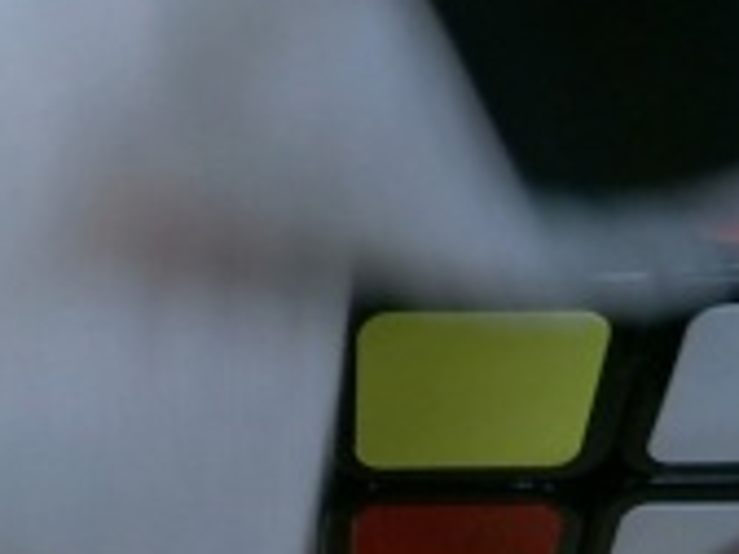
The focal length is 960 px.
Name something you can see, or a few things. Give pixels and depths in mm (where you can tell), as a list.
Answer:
- puzzle cube [613,463]: 72 mm
- blurred white mass [46,142]

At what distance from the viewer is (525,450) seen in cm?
7.0

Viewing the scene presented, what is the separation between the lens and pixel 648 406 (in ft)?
0.225

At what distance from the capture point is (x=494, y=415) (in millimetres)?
68

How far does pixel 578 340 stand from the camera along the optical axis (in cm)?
6.4

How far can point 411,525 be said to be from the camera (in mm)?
74

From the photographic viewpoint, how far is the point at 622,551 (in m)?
0.078

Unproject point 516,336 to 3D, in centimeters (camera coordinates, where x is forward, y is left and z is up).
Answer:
(6.4, -0.9, -0.4)

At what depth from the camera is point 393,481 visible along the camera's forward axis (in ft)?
0.232

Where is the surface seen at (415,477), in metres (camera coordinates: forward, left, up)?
(0.071, -0.003, -0.014)

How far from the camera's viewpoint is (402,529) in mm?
74
